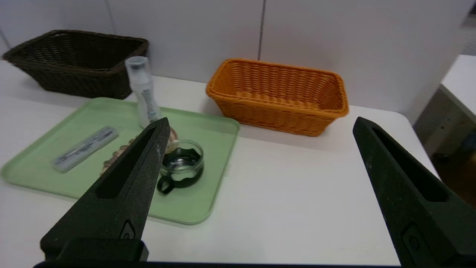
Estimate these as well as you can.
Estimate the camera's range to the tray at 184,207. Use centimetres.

38.3 cm

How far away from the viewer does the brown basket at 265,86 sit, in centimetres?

63.1 cm

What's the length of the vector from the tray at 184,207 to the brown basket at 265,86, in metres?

0.380 m

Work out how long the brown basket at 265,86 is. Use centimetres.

28.6 cm

